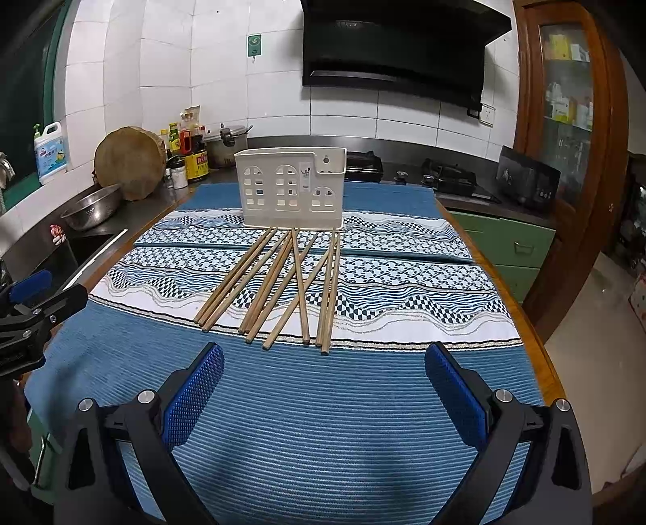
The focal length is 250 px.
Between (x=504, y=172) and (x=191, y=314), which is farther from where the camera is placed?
(x=504, y=172)

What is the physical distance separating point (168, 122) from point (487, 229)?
4.781 feet

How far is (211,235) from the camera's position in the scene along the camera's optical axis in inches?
17.01

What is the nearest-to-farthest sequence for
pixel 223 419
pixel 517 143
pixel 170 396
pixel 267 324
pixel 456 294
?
pixel 170 396 → pixel 223 419 → pixel 267 324 → pixel 456 294 → pixel 517 143

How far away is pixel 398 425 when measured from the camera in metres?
0.18

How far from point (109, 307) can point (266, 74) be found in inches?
47.96

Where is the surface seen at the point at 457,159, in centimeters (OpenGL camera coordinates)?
(72.0, 61.5, -107.8)

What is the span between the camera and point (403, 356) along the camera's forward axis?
0.24 meters

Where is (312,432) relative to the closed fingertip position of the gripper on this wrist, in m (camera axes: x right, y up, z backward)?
(-0.009, -0.094, -0.048)

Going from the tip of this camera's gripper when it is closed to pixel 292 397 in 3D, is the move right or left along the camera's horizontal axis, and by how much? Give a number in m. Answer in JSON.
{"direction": "left", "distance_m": 0.027}

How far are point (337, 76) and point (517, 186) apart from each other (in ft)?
3.10

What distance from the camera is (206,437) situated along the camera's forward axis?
0.16 meters

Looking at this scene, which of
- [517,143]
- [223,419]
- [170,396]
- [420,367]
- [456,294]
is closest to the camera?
[170,396]

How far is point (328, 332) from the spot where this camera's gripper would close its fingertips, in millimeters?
133

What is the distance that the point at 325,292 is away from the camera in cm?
31.0

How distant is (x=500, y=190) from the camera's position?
90.2cm

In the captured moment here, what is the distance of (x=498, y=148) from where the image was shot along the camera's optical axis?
1.01 m

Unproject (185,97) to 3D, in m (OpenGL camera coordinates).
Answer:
(-0.713, 0.931, -0.906)

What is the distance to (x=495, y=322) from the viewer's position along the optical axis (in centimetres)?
26.5

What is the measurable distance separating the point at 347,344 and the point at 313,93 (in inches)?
47.18

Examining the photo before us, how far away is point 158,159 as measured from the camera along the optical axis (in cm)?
66.4

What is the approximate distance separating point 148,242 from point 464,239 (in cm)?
65.0

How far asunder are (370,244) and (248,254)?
0.20 metres

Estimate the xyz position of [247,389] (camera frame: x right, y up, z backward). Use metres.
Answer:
(-0.069, -0.107, -0.207)

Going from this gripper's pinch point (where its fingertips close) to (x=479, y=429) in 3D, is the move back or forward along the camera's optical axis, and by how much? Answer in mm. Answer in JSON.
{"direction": "back", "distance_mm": 76}

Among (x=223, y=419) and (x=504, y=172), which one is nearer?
(x=223, y=419)

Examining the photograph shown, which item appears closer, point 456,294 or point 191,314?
point 191,314
